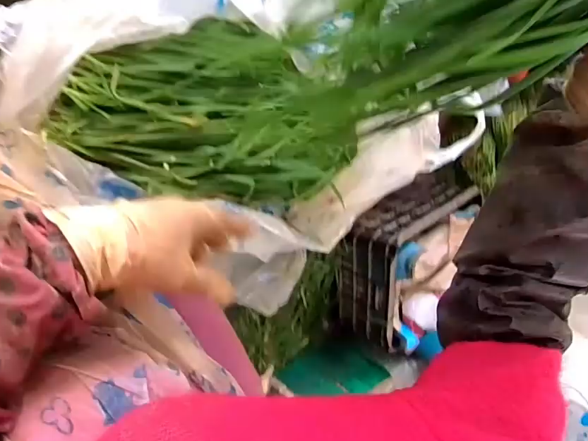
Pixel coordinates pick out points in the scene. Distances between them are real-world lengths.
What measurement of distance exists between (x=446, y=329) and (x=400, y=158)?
0.288m

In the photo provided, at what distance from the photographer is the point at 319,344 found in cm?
122.6

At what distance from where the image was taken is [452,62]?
0.726 feet

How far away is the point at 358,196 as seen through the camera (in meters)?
0.581

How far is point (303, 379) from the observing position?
1131 mm

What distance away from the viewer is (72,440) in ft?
0.739

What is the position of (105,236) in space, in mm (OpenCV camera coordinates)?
(-108, 11, 234)

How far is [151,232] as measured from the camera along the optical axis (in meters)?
0.262

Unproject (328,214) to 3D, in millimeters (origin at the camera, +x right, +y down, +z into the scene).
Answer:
(51, -8, 646)

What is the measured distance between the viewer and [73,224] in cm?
22.9

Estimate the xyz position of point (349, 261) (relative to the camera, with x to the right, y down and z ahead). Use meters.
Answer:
(0.146, 0.106, 1.114)

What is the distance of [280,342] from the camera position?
115.1cm

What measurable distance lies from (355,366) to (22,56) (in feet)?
3.476

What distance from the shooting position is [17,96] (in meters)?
0.289
